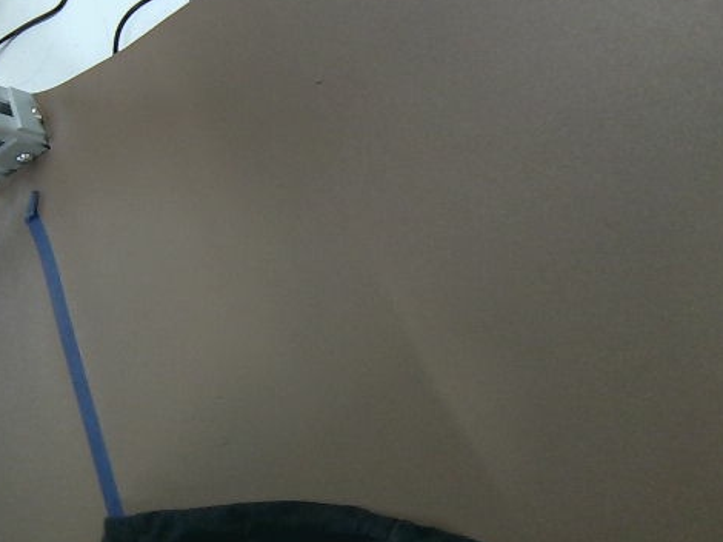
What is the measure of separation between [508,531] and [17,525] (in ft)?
0.871

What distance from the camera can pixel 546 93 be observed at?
0.288 meters

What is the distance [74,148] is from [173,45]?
0.264 ft

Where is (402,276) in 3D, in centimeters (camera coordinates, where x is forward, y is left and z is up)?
(30.8, -1.8, -0.2)

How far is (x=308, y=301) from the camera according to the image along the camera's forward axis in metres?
0.325

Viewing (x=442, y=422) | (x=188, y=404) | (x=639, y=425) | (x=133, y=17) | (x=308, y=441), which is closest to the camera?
(x=639, y=425)

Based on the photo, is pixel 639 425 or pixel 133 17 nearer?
pixel 639 425

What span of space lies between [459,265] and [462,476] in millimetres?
85

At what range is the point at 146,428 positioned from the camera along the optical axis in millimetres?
356

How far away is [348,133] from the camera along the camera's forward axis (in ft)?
1.056

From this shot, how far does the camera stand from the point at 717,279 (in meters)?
0.259

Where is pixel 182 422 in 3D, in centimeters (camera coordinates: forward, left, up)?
(34.8, 8.7, -7.3)

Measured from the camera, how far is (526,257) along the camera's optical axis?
28.7cm

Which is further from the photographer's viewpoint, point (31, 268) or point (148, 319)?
point (31, 268)

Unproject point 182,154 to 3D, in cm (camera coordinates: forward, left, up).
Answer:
(35.9, 9.1, 5.9)

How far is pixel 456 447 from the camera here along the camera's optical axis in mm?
292

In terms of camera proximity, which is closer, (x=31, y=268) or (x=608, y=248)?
(x=608, y=248)

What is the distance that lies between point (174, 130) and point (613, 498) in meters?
0.263

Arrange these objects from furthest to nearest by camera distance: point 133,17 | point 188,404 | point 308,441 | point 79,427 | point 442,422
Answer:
1. point 133,17
2. point 79,427
3. point 188,404
4. point 308,441
5. point 442,422

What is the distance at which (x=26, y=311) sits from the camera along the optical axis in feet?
1.298

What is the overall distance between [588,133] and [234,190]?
6.50 inches

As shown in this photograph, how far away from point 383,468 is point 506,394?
61 mm

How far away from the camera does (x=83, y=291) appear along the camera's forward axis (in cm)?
37.9
